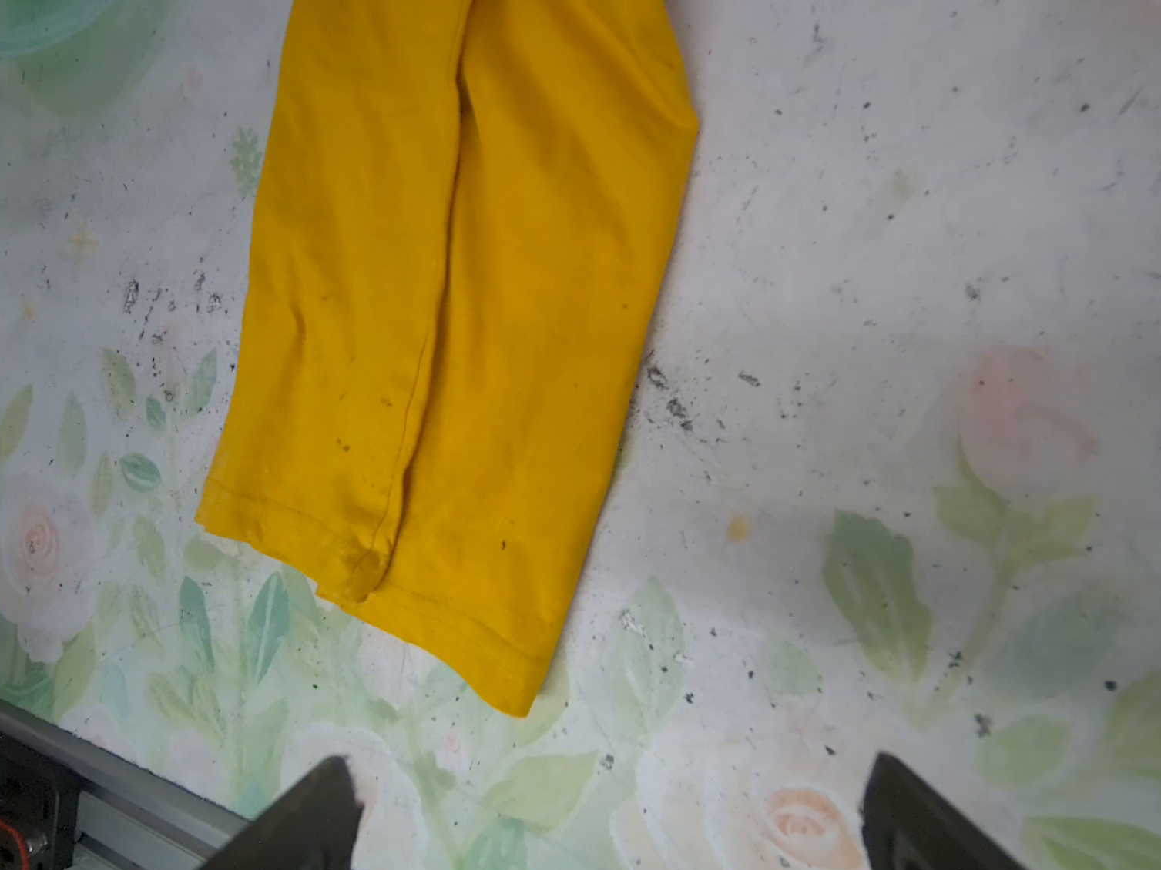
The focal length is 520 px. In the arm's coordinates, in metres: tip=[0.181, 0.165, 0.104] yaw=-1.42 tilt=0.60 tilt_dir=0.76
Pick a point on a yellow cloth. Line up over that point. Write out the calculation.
Yellow cloth: at (481, 139)
Where the gripper would land: (699, 640)
Offset right in the image ≈ -0.089 m
Offset up in the image ≈ 0.187 m
Image right, in the arm's axes = (cos(yaw), sin(yaw)) = (cos(-1.42), sin(-1.42)) = (0.150, -0.989)
Image up, in the arm's axes = (-sin(yaw), cos(yaw)) = (0.989, 0.150)
Move = offset right × image right + offset up × image up = -0.089 × (0.150, -0.989) + 0.187 × (0.989, 0.150) = (0.172, 0.116) m
Goal = tip + move = (0.181, 0.165) + (0.172, 0.116) = (0.353, 0.281) m
Length of the move = √(0.172² + 0.116²) = 0.207 m
Lined up already (within 0.02 m)? 0.207 ≥ 0.02, so no
